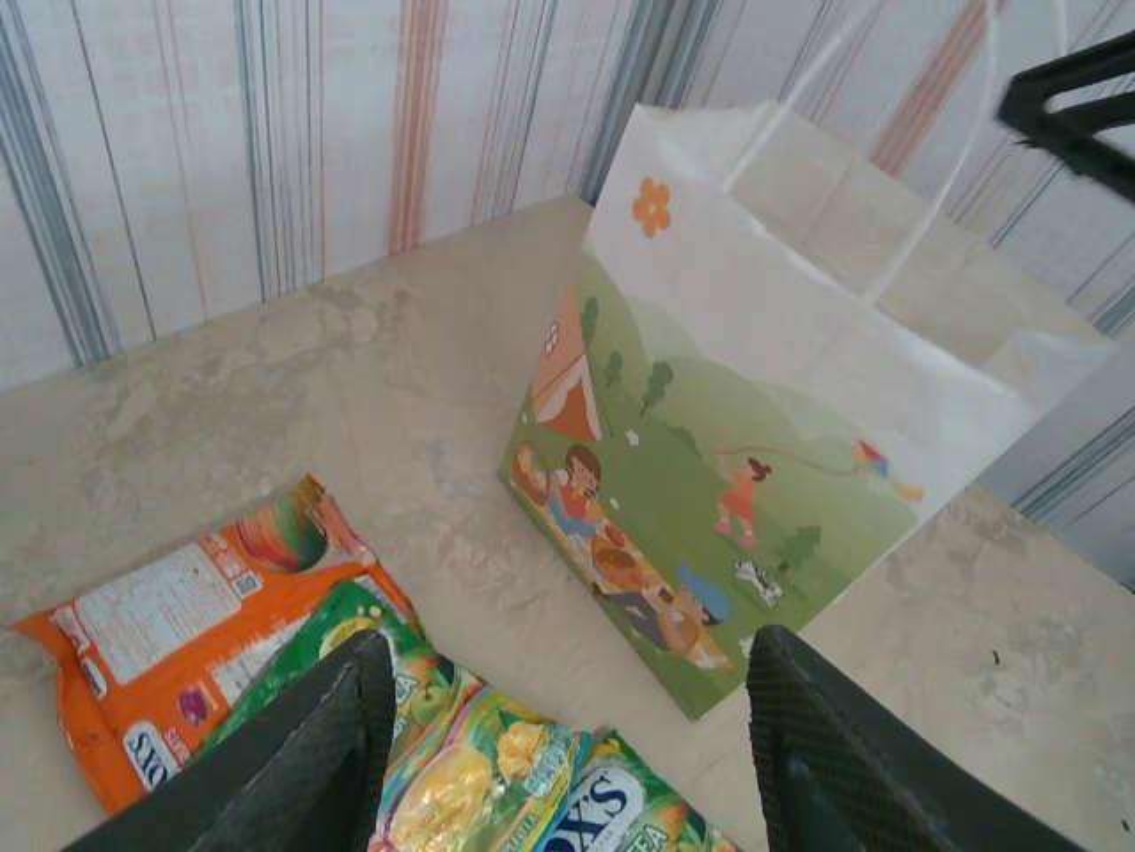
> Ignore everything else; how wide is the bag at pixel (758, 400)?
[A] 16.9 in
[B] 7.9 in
B
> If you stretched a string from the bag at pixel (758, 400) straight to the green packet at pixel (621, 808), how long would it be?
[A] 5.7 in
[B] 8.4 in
B
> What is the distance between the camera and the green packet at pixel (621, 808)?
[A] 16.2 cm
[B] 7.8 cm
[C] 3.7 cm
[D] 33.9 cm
D
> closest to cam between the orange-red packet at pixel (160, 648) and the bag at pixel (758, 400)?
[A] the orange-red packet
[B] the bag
B
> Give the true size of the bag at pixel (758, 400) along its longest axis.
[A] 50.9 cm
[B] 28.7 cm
B
